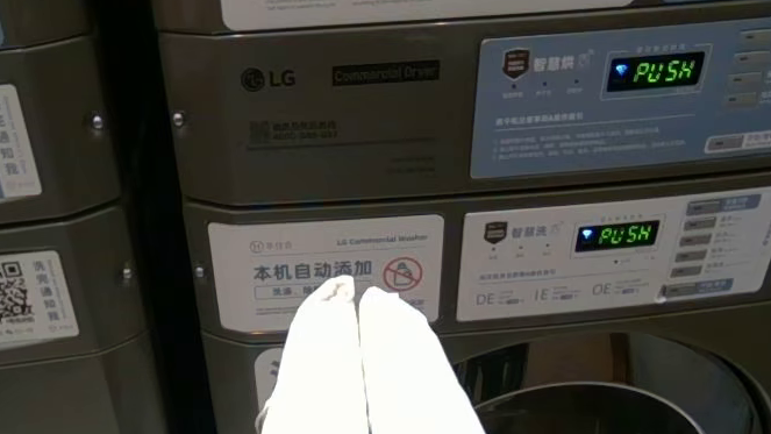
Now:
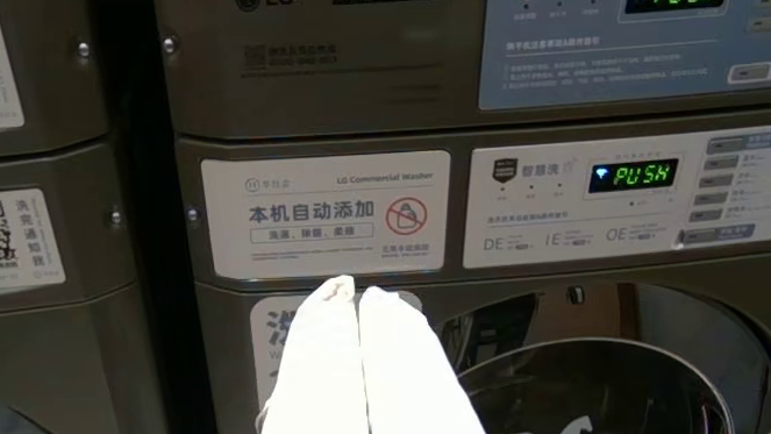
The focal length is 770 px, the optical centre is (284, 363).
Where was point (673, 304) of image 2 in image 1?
[658, 350]
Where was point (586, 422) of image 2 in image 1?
out of view
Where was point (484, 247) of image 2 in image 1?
[476, 301]
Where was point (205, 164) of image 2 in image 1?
[211, 227]
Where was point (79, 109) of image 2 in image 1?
[93, 178]
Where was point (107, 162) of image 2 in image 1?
[119, 224]
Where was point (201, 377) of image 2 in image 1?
[207, 417]
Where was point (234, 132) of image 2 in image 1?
[239, 198]
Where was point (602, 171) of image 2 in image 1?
[588, 232]
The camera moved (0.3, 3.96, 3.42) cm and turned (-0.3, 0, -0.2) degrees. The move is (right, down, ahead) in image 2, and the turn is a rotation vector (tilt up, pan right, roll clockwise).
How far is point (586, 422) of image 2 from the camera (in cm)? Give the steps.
In image 1: out of view, so can't triangulate
Depth by eye ≈ 78.4 cm
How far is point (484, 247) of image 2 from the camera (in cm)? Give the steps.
In image 1: (476, 301)
Lens distortion: small
Corrected for the turn = (476, 301) rotated by (0.3, 0, 0.2) degrees = (476, 298)
Shift in y = 298 - 247 = 51 px
Pixels from centre = 298 - 363 = -65 px
Depth = (focal length · move down - pixels from centre · move ahead) / shift = (770 · 3.96 - (-65) · 3.42) / 51 = (3049.2 - (-222.3)) / 51 = 3271.5 / 51 = 64.1 cm
